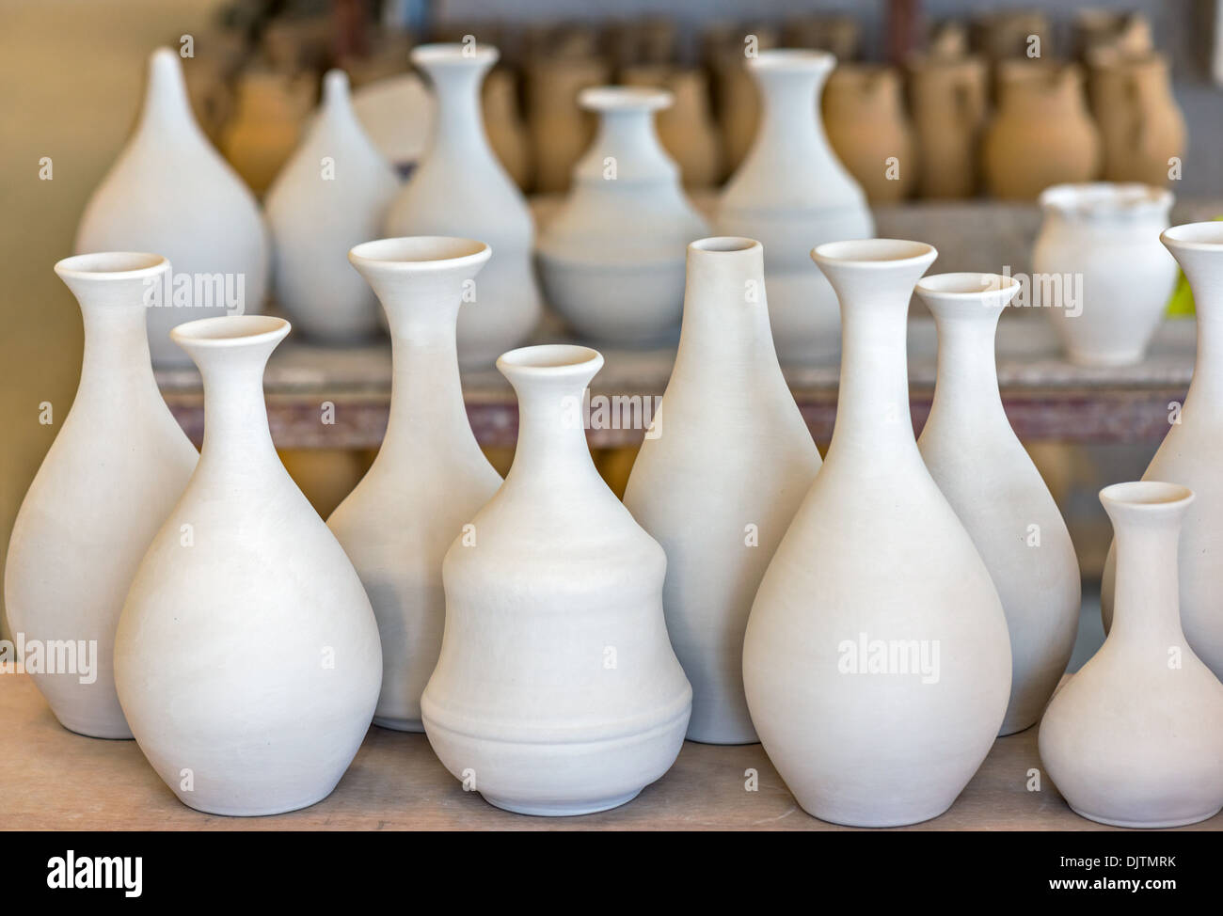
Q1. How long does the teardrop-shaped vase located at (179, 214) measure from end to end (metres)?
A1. 0.22 metres.

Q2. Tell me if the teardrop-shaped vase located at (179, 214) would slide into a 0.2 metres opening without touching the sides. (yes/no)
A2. Yes.

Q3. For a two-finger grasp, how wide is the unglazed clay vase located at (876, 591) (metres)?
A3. 0.10 metres.

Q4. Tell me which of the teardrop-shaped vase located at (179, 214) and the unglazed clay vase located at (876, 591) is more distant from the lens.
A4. The teardrop-shaped vase.

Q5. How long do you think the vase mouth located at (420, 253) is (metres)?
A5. 0.07 metres.

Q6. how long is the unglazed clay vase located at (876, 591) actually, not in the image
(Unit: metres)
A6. 0.26 metres.

